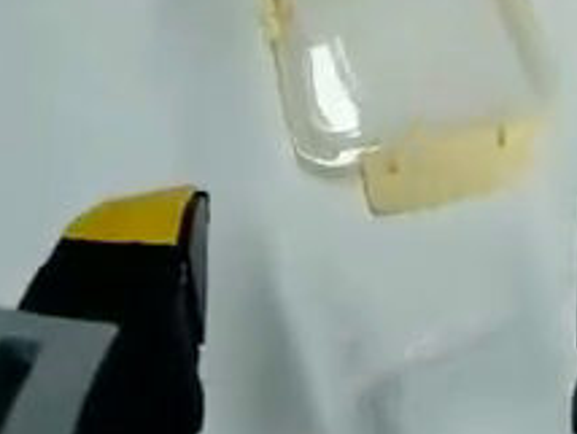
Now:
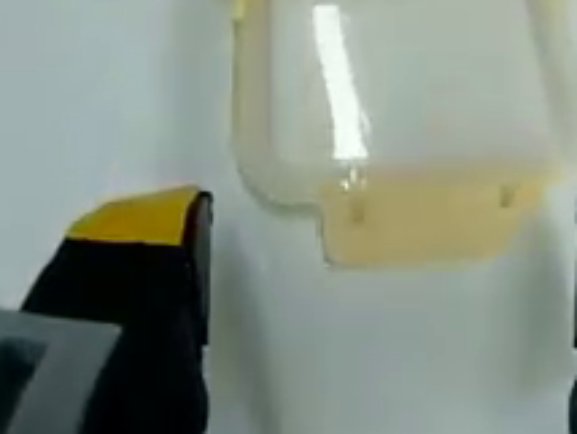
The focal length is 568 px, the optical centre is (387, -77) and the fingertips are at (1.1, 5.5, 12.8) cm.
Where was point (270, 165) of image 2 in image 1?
[314, 141]
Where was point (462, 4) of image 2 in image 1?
[440, 3]
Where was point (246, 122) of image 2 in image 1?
[289, 112]
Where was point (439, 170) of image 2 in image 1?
[447, 126]
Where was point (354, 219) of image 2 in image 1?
[390, 170]
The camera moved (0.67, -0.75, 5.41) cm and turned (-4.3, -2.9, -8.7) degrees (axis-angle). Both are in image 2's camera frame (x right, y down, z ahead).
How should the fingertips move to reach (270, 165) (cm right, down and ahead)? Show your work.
Match in image 1: (314, 141)
Lens distortion: noticeable, but triangulation still works here
Without the rotation = (314, 141) rotated by (4.3, 2.9, 8.7) degrees = (316, 81)
Parallax in y = 81 − 165 = -84 px
Pixels from centre = 81 − (-77) = 158 px
Depth = (focal length × move down − pixels from centre × move ahead) ÷ parallax = (568 × (-0.75) − 158 × 5.41) ÷ (-84) = (-426 − 854.78) ÷ (-84) = -1280.78 ÷ (-84) = 15.2 cm
Right of the camera ≈ -3.4 cm
Down from the camera ≈ 7.0 cm
Offset = (right, down, depth) − fingertips = (-3.4, 7.0, 15.2) − (1.1, 5.5, 12.8) = (-4.5, 1.5, 2.4) cm
Between the fingers? no
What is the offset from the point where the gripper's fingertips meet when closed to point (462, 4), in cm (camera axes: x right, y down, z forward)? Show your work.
Match in image 1: (440, 3)
Lens distortion: small
Without the rotation = (440, 3) rotated by (4.3, 2.9, 8.7) degrees = (459, -30)
Parallax in y = -30 − 4 = -34 px
Pixels from centre = -30 − (-77) = 47 px
Depth = (focal length × move down − pixels from centre × move ahead) ÷ parallax = (568 × (-0.75) − 47 × 5.41) ÷ (-34) = (-426 − 254.27) ÷ (-34) = -680.27 ÷ (-34) = 20.0 cm
Right of the camera = (x − centre x) × depth ÷ focal length = (462 − 387) × 20.0 ÷ 568 = 2.6 cm
Down from the camera = (y − centre y) × depth ÷ focal length = (4 − (-77)) × 20.0 ÷ 568 = 2.9 cm
Offset = (right, down, depth) − fingertips = (2.6, 2.9, 20.0) − (1.1, 5.5, 12.8) = (1.5, -2.6, 7.2) cm
Between the fingers? no
